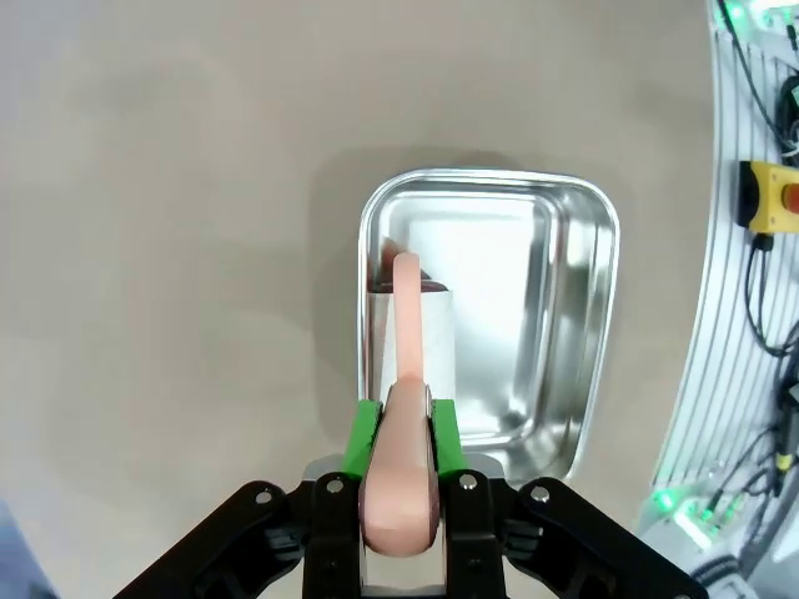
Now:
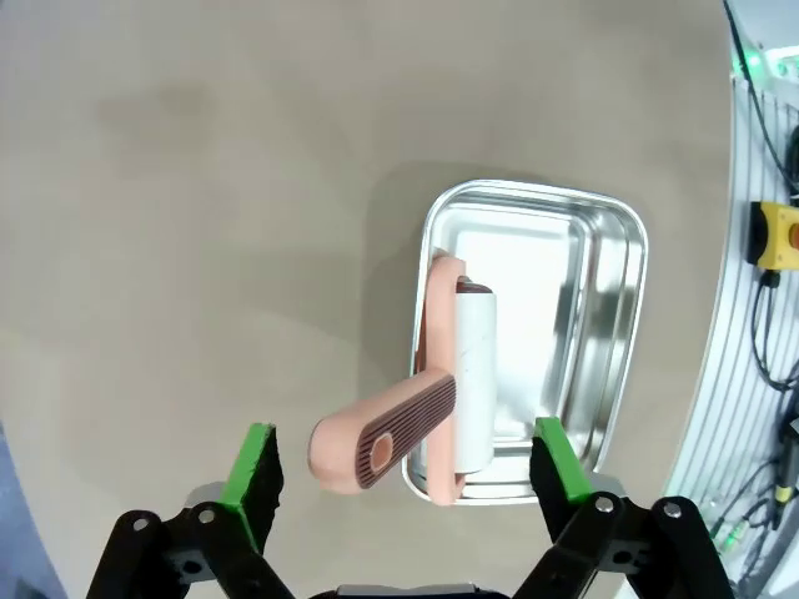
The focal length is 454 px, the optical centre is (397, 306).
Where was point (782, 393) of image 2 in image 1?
[779, 359]
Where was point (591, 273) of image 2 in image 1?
[559, 255]
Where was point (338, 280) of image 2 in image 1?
[284, 281]
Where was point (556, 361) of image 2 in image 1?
[527, 350]
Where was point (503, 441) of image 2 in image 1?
[474, 438]
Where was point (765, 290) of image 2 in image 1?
[759, 253]
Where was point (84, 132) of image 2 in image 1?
[20, 151]
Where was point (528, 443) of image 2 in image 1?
[503, 438]
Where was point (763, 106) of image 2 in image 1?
[749, 60]
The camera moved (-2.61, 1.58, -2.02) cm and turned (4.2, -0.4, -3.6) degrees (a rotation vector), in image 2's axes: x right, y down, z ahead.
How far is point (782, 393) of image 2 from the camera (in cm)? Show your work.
In image 1: (779, 359)
Lens distortion: too large to triangulate
Depth ≈ 49.1 cm
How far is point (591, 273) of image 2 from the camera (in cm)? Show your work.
In image 1: (559, 255)
Lens distortion: too large to triangulate
Depth ≈ 27.1 cm
